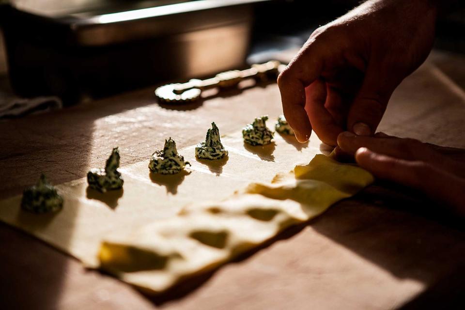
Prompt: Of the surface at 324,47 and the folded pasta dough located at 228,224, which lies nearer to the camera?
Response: The folded pasta dough located at 228,224

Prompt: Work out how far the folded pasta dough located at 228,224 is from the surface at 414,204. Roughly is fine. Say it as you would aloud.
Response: One hundred fifty-seven millimetres

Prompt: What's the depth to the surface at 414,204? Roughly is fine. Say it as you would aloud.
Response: Six hundred twenty-two millimetres

